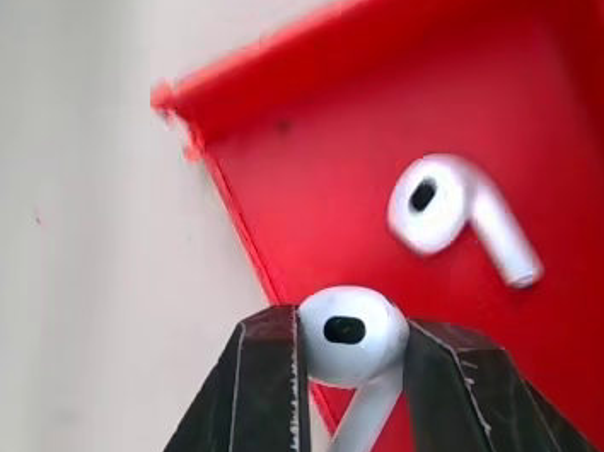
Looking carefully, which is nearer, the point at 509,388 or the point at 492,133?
the point at 509,388

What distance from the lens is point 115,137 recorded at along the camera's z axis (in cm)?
14.4

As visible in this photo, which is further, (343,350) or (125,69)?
(125,69)

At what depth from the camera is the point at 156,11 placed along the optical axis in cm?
14.2

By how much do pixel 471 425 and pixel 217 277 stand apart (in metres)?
0.081

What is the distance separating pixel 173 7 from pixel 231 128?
0.088ft

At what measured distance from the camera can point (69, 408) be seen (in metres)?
0.146

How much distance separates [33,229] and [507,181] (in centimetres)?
10.0

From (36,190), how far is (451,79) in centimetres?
9.0

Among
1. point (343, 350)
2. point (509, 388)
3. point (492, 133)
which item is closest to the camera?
point (509, 388)

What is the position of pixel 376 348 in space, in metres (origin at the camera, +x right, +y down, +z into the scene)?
(0.011, 0.018, 0.096)

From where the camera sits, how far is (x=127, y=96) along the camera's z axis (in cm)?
14.3

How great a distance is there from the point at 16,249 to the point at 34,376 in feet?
0.093

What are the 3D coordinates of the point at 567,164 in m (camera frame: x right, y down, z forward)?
(0.051, -0.012, 0.132)

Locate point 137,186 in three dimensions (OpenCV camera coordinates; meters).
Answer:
(-0.035, -0.008, 0.143)

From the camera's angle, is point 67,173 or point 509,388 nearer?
point 509,388

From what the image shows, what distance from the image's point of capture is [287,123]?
5.58 inches

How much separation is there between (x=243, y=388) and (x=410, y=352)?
0.033 m

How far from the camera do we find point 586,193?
0.131 meters

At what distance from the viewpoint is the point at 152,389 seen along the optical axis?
144mm

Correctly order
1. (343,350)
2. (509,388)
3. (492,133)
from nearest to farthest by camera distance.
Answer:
1. (509,388)
2. (343,350)
3. (492,133)

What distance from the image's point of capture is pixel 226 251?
139 mm

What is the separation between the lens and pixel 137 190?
0.143 m
